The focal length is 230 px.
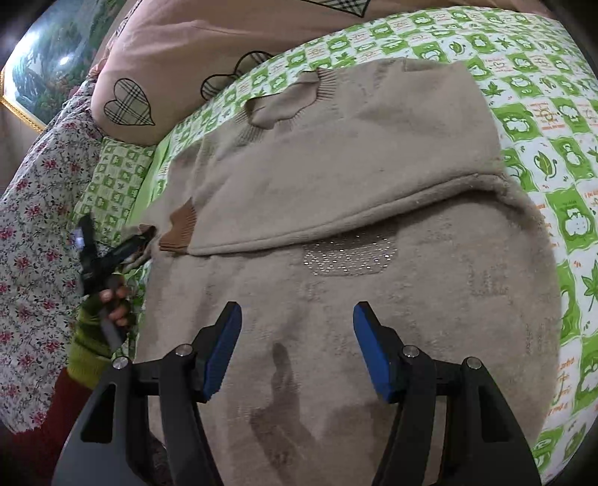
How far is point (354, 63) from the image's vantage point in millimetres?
236

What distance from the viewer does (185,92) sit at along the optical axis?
0.418m

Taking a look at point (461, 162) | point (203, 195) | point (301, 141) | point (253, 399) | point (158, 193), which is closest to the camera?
point (461, 162)

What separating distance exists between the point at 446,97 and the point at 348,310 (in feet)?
0.689

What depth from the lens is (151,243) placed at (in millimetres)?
356

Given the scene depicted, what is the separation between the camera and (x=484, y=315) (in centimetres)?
8.3

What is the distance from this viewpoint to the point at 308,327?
0.157 metres

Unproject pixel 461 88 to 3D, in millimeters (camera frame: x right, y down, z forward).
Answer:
(155, -149, 136)

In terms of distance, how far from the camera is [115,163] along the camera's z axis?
1.712 ft

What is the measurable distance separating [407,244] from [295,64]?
369mm

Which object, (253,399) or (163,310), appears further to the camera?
(163,310)

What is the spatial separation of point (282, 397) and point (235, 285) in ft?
0.366

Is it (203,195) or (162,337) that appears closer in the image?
(162,337)

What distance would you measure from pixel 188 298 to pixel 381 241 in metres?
0.219

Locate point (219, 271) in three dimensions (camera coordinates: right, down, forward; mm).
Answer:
(-81, 27, 231)

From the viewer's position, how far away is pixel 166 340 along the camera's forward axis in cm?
23.5

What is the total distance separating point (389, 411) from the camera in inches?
3.87

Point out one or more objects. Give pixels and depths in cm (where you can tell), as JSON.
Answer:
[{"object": "sweater", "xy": [336, 168], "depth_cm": 20.2}, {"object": "bed sheet", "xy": [542, 157]}, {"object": "green sleeve", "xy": [87, 354]}]
